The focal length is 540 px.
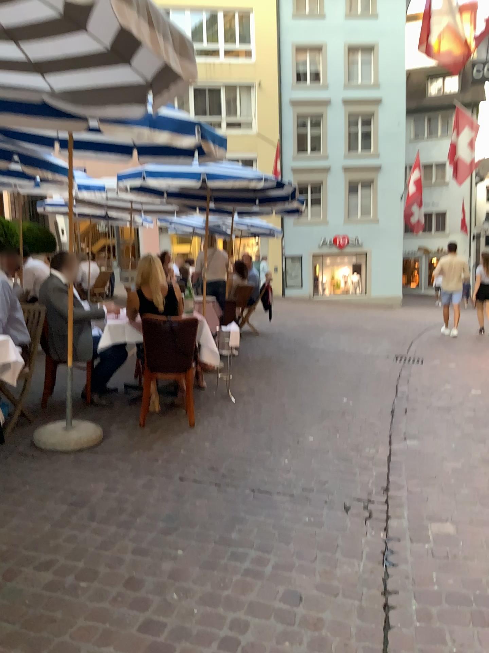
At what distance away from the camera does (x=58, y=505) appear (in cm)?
275

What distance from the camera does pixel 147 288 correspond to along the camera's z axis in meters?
4.15

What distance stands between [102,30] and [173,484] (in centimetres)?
224

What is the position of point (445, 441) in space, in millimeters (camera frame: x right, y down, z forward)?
(1367, 823, 3676)

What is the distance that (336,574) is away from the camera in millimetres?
2248

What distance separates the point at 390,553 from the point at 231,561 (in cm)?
70

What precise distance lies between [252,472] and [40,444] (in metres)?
1.35

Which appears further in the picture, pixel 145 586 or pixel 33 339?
pixel 33 339

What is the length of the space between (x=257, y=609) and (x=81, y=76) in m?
2.35

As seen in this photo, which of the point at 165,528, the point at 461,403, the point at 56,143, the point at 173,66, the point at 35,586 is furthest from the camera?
the point at 461,403

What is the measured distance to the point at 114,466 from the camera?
3221 millimetres

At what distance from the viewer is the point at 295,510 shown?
2760mm

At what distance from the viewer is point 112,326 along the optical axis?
4441 millimetres

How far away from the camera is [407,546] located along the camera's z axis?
8.05ft

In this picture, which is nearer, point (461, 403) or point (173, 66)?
point (173, 66)

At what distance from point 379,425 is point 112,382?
2205 millimetres

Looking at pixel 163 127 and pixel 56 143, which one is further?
pixel 56 143

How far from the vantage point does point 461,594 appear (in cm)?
211

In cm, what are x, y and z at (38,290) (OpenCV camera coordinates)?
(-157, -22, 416)

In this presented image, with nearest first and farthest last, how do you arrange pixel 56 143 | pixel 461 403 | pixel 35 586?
1. pixel 35 586
2. pixel 56 143
3. pixel 461 403

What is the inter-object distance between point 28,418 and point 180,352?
1.23 meters

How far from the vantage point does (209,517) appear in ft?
8.75

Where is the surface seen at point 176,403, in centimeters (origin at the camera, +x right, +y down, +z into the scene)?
(-56, 69, 447)
